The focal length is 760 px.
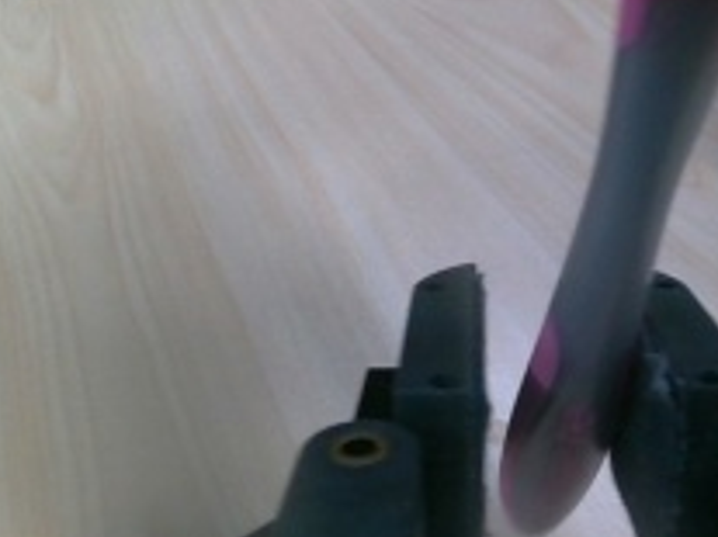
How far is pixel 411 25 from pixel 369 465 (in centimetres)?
26.2

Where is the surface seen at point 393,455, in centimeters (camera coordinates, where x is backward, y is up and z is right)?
(-6.6, -1.6, 0.3)

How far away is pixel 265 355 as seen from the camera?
207 mm

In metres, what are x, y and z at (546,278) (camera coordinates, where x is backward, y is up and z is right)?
(-0.196, -0.003, 0.050)

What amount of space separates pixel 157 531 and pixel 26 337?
0.294 ft

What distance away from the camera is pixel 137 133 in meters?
0.305

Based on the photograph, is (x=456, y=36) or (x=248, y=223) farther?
(x=456, y=36)

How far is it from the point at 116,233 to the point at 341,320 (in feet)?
0.318

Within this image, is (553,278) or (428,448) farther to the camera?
(553,278)

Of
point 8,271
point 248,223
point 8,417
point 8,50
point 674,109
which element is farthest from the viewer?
point 8,50

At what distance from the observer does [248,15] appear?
34.4 cm

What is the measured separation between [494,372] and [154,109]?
19.3 cm

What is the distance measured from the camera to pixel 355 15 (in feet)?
1.044

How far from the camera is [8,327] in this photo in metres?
0.248

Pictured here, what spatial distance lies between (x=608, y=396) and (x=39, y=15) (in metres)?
0.401

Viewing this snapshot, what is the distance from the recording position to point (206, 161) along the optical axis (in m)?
0.278

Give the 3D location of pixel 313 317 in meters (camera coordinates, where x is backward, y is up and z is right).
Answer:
(-0.212, -0.013, -0.011)

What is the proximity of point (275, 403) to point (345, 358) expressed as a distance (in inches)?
0.81

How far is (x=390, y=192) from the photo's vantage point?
238mm

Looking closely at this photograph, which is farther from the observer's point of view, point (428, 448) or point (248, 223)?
point (248, 223)

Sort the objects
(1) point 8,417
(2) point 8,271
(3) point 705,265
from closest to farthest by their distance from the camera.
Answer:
(3) point 705,265 → (1) point 8,417 → (2) point 8,271

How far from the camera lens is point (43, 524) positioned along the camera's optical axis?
19.3cm

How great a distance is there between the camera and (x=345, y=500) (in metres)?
0.061
